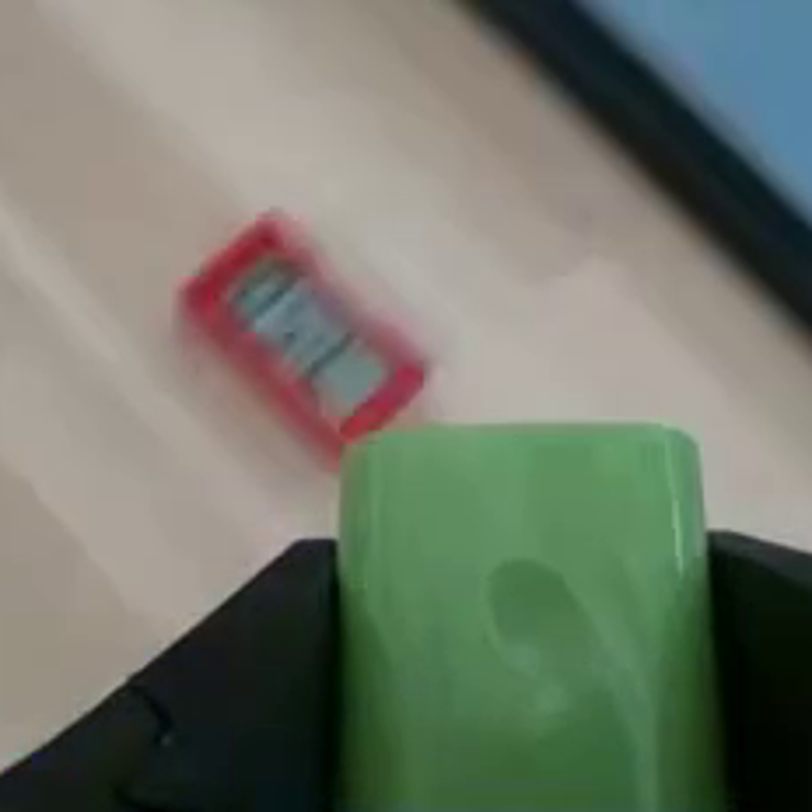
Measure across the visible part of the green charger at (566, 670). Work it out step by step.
Real size ≈ 3.0 cm
Opposite edges: (344, 670), (712, 670)
Apparent size = 712 - 344 = 368 px
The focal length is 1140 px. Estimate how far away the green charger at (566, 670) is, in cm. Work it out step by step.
Depth = focal length × real size / apparent size = 1140 × 3.0 / 368 = 9.3 cm
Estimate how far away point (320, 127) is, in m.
0.332
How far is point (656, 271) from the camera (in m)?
0.335
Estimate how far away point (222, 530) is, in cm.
29.4
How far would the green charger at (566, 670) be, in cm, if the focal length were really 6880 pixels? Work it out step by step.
Depth = focal length × real size / apparent size = 6880 × 3.0 / 368 = 56.1 cm
